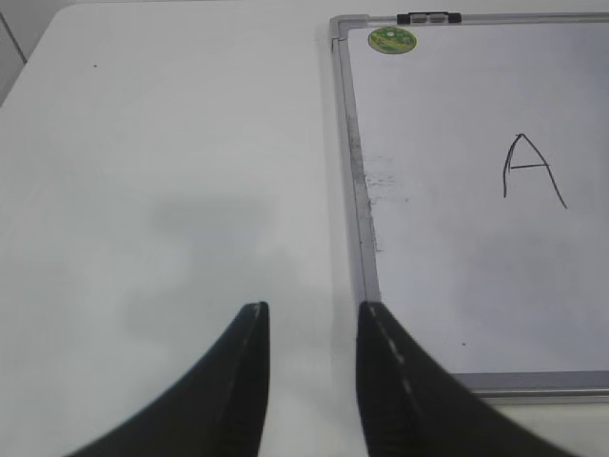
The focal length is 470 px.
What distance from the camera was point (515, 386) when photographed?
29.8 cm

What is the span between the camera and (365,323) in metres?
0.105

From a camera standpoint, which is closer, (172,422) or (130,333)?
(172,422)

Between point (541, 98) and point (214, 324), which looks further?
point (541, 98)

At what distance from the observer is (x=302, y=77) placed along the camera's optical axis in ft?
1.662

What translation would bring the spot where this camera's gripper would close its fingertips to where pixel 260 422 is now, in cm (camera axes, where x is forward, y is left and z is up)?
(-1.7, 1.2, -1.0)

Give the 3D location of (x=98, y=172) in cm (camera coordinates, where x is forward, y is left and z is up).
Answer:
(41.9, 18.3, 3.6)

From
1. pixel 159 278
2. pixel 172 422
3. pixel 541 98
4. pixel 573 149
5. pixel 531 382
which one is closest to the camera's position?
pixel 172 422

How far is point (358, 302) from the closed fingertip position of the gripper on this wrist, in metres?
0.221

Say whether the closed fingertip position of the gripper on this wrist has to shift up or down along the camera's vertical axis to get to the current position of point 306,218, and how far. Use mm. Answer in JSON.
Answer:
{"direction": "up", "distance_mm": 31}

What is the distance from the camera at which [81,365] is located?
310 millimetres

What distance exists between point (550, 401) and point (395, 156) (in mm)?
225

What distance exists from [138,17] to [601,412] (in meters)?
0.606

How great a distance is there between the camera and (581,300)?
335mm

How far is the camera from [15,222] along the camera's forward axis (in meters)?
0.384

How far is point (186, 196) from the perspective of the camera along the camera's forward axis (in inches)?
15.81

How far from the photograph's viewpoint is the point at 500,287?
34.2 centimetres

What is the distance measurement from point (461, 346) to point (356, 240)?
0.108 metres

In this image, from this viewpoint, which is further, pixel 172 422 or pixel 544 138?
pixel 544 138

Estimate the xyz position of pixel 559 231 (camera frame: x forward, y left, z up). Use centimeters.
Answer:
(37.3, -20.1, -1.5)

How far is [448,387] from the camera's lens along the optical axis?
3.14 inches

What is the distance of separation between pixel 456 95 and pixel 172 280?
332 mm

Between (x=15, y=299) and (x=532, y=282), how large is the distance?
0.375 metres

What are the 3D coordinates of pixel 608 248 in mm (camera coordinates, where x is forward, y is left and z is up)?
(363, -233, -27)

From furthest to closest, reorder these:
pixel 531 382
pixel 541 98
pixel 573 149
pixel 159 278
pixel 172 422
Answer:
1. pixel 541 98
2. pixel 573 149
3. pixel 159 278
4. pixel 531 382
5. pixel 172 422

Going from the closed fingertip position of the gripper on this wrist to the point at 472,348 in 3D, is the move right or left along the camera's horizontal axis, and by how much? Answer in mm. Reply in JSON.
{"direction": "right", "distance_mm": 109}

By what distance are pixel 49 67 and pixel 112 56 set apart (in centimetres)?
6.7
